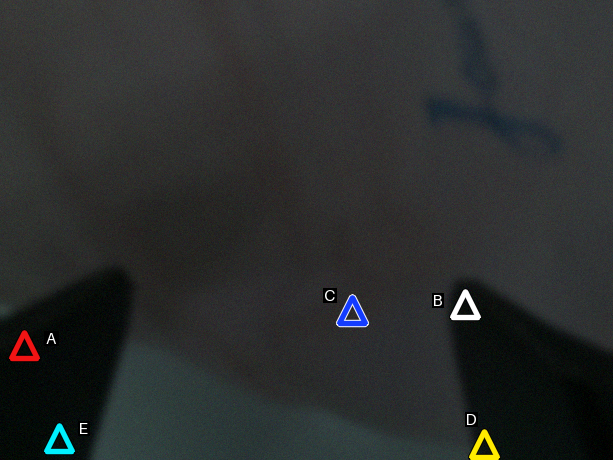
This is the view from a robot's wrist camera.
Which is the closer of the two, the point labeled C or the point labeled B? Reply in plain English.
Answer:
In this photo, of the point labeled C and the point labeled B, the one closer to the camera is the point labeled B.
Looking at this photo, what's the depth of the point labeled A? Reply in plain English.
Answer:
The point labeled A appears at a camera distance of 10 cm.
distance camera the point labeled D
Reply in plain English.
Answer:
The distance from the camera to the point labeled D is 12 cm.
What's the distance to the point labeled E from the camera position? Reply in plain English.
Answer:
From the viewpoint of this photo, the point labeled E is 11 cm away.
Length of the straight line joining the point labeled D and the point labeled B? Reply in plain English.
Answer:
The actual distance between the point labeled D and the point labeled B is close to 3 cm.
